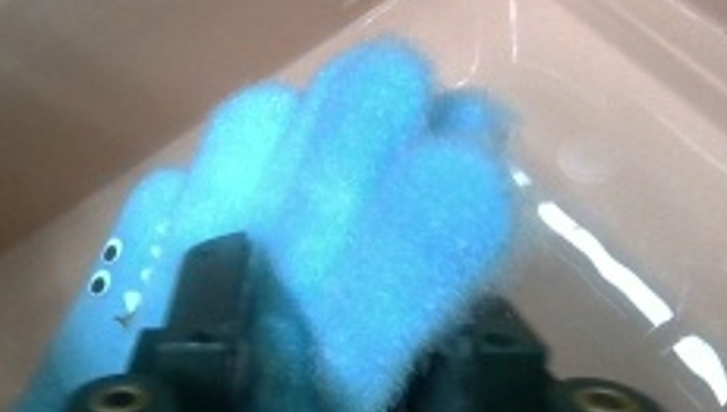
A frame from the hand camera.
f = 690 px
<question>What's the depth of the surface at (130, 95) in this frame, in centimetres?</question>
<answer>The surface at (130, 95) sits about 19.9cm away.</answer>
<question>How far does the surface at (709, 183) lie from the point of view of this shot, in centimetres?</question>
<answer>Around 18.4cm.</answer>
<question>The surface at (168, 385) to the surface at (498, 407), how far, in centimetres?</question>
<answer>That's roughly 3.6cm.</answer>
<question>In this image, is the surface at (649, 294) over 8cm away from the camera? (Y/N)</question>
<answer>Y</answer>
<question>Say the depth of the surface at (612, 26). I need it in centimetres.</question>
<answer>21.1cm.</answer>
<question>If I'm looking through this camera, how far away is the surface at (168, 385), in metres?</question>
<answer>Approximately 0.070m.</answer>
